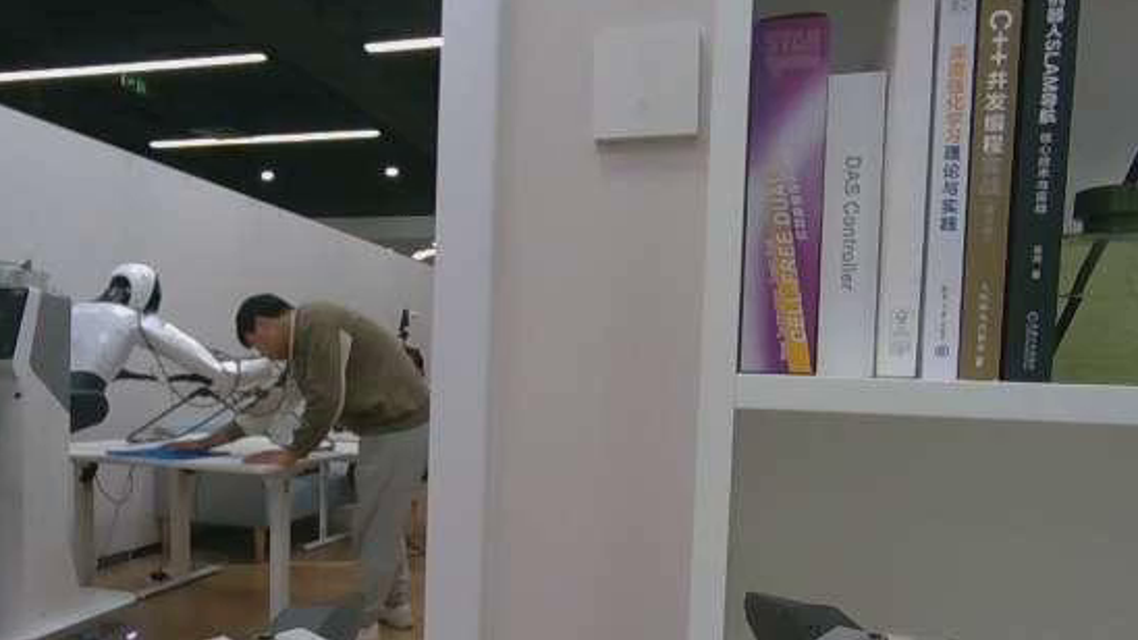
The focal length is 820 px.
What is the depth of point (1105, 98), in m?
0.57
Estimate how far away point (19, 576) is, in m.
2.28
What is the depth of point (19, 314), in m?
2.25
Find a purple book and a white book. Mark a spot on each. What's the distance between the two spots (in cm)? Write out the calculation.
Purple book: at (790, 50), depth ≈ 46.1 cm
White book: at (854, 134), depth ≈ 45.4 cm
Gap across the image ≈ 6.0 cm
Depth gap = 46.1 − 45.4 = 0.7 cm
Straight-line distance = √(gap across the image² + depth gap²) = √(6.0² + 0.7²) = 6.0 cm
